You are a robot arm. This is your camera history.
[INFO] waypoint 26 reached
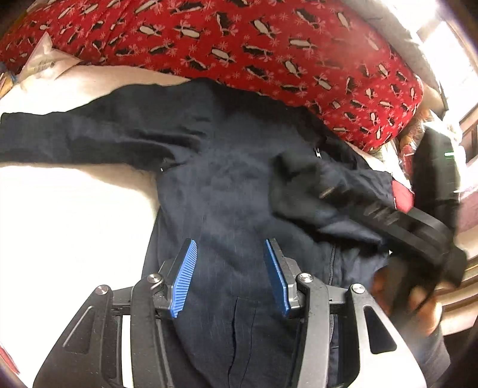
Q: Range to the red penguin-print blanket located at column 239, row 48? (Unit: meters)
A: 0.266 m.
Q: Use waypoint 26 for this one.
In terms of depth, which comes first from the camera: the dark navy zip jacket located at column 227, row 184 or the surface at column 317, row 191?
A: Closer: the dark navy zip jacket located at column 227, row 184
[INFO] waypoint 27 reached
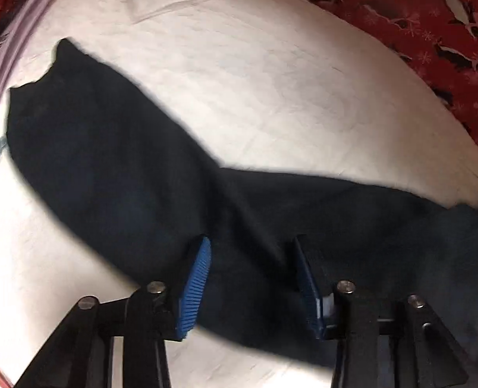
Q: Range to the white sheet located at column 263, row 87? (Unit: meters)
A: Its depth is about 0.151 m.
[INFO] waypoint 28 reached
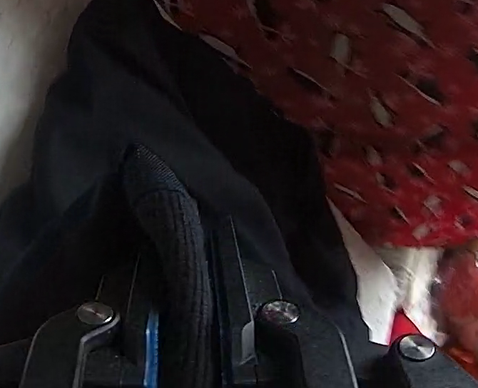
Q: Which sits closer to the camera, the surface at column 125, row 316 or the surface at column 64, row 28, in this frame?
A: The surface at column 125, row 316.
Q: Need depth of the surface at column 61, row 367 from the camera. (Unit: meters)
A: It's about 0.066 m away.
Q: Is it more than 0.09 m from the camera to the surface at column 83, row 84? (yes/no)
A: Yes
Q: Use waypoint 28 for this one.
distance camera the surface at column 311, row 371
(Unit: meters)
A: About 0.069 m.
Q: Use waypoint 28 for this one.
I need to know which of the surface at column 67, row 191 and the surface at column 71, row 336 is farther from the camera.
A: The surface at column 67, row 191.
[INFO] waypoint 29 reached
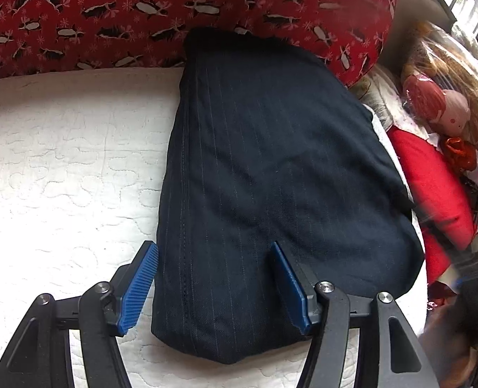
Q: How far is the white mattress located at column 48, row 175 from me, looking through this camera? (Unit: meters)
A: 0.142 m.
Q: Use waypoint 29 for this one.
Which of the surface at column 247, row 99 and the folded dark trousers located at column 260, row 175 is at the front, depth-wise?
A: The closer one is the folded dark trousers located at column 260, row 175.
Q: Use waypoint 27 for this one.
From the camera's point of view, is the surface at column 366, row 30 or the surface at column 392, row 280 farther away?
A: I'd go with the surface at column 366, row 30.
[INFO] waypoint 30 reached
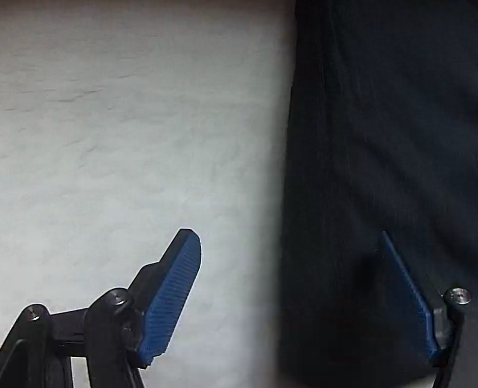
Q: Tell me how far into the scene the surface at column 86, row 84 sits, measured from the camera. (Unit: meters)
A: I'd say 0.186 m.
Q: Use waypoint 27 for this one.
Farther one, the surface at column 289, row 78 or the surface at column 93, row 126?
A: The surface at column 289, row 78 is farther.
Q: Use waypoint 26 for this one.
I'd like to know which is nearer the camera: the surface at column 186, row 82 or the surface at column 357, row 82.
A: The closer one is the surface at column 186, row 82.
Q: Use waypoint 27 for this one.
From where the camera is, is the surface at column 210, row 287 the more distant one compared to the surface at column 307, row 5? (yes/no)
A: No
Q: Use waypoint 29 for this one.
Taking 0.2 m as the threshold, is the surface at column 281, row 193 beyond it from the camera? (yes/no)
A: No
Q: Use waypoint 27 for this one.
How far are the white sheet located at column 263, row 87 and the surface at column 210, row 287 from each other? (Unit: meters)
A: About 0.129 m.
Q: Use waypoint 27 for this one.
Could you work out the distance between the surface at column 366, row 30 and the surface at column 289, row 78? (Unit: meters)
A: Estimated: 0.132 m.
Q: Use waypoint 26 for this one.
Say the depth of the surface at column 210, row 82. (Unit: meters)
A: Its depth is about 0.238 m.
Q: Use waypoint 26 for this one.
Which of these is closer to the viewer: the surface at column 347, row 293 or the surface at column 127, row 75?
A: The closer one is the surface at column 347, row 293.
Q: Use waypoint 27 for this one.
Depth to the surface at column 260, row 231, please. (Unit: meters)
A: About 0.121 m from the camera.
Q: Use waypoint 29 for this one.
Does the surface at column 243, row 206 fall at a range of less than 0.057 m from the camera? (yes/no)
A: No
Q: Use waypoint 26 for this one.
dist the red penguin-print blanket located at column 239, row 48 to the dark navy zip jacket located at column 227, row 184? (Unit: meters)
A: About 0.283 m.
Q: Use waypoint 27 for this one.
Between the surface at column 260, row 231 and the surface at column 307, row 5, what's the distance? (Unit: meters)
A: Somewhere around 0.216 m.
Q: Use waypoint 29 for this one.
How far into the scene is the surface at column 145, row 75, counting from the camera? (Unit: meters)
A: 0.241 m or so.
